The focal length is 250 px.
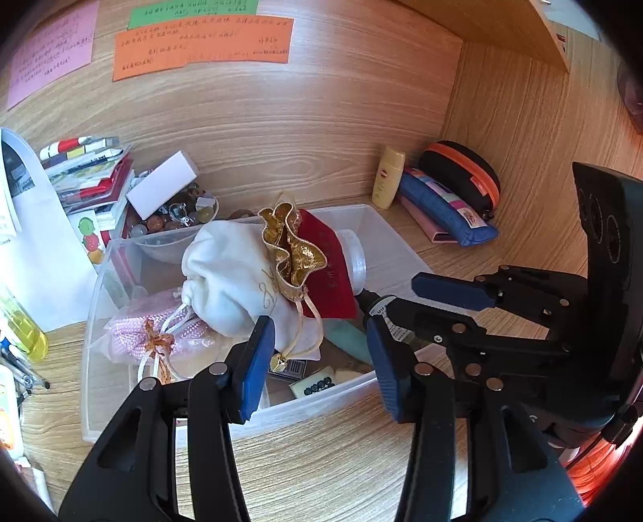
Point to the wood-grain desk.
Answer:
(322,474)

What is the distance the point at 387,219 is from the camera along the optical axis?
377 millimetres

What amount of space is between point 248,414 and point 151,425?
0.033 m

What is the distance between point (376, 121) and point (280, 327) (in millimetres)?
341

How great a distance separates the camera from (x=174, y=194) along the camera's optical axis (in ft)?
0.666

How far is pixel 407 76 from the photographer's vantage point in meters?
0.293

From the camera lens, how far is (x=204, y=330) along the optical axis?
0.119 meters

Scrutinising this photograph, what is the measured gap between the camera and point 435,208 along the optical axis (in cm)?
32.6

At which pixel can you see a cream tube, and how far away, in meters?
(388, 183), 0.365 meters

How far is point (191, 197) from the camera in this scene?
9.26 inches

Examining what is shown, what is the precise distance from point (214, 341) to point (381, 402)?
0.452ft

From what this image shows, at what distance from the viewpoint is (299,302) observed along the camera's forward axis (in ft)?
0.407

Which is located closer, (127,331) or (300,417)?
(127,331)

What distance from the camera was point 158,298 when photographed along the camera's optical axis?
127 millimetres

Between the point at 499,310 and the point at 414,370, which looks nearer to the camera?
the point at 414,370

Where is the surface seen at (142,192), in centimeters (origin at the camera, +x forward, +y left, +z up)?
(18.4, 17.1, 6.5)

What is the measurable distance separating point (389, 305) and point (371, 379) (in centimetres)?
4.5

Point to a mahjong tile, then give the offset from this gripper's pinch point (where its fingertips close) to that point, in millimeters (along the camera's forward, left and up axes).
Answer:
(314, 386), offset (25, 5, -53)

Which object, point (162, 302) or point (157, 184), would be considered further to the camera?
point (157, 184)

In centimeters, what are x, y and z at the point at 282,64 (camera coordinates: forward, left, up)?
(22.2, 4.6, 23.3)

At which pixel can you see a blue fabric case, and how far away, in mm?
[446, 217], 311 mm

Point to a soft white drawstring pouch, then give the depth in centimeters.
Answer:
(229, 273), 11.6 centimeters
